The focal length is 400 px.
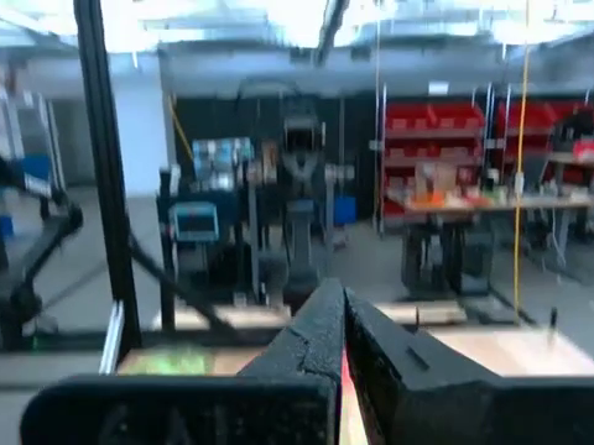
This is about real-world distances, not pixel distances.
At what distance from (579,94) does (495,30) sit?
1.131 metres

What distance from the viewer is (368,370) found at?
0.077 m

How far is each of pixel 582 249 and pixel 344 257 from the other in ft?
7.727

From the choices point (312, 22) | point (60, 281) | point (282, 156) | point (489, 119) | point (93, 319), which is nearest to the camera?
point (282, 156)

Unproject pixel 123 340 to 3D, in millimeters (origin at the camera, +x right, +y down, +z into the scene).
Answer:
(-339, 230, 768)

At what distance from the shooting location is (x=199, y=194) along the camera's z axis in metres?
2.630

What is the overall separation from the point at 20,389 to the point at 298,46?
13.095ft

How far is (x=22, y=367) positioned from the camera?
7.115 ft

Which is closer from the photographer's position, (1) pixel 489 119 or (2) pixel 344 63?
(1) pixel 489 119

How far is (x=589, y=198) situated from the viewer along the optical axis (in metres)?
3.046

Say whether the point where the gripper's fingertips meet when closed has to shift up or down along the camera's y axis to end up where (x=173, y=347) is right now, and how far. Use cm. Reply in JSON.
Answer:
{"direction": "down", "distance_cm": 23.5}

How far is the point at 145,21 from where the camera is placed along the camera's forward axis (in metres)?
4.208

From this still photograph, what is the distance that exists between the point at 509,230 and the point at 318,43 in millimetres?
2794

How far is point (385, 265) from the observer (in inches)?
137.38

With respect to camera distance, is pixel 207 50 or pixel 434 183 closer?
pixel 434 183

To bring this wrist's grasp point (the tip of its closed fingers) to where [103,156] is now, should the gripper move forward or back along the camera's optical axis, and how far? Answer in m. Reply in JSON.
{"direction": "forward", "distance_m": 0.576}

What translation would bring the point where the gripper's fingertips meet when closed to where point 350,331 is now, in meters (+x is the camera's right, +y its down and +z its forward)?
(0.001, 0.005, -0.022)

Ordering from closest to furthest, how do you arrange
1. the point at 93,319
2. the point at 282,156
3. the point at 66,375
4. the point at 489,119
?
the point at 282,156
the point at 66,375
the point at 93,319
the point at 489,119

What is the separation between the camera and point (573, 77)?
4.304 metres

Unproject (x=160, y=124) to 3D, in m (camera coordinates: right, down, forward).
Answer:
(-1.523, -1.093, 4.396)

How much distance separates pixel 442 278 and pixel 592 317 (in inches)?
37.41

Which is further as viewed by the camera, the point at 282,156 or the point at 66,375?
the point at 66,375

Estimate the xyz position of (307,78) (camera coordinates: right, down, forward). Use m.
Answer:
(0.116, -1.643, 4.517)

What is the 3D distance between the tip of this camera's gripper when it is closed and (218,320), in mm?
717

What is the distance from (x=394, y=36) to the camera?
14.517 ft

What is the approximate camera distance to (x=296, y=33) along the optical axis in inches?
173.52

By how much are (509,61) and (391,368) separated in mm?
5313
